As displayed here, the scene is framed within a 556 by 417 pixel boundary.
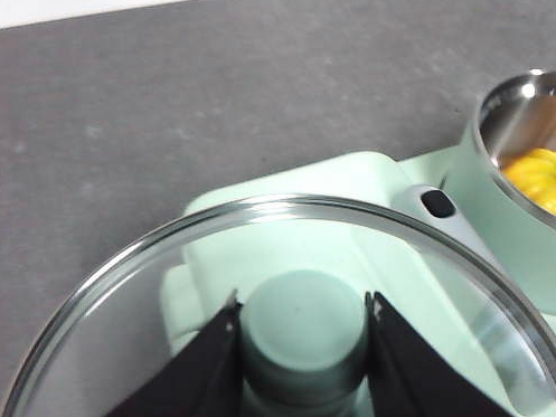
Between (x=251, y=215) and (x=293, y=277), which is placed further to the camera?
(x=251, y=215)

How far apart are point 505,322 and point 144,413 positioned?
0.421ft

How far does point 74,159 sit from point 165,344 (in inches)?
13.69

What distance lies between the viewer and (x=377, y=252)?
190mm

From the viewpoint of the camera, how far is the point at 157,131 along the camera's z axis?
19.93 inches

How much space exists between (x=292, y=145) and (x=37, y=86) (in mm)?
271

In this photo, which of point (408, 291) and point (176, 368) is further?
point (408, 291)

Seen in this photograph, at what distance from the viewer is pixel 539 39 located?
631 millimetres

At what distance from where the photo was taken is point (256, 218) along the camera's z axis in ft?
0.64

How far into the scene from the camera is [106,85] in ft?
1.78

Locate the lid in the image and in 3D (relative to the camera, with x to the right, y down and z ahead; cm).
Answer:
(286, 314), at (0.2, 2.4, 11.4)

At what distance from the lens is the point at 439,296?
0.578 ft

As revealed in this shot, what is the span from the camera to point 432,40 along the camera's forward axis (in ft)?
2.03

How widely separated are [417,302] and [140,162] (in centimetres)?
35.7

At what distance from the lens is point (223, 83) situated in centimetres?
55.5

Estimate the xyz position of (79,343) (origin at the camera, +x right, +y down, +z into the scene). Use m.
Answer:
(-0.061, 0.042, 0.163)

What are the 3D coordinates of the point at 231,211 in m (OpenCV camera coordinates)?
(-0.018, 0.001, 0.191)

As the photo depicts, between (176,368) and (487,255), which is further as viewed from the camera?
(487,255)
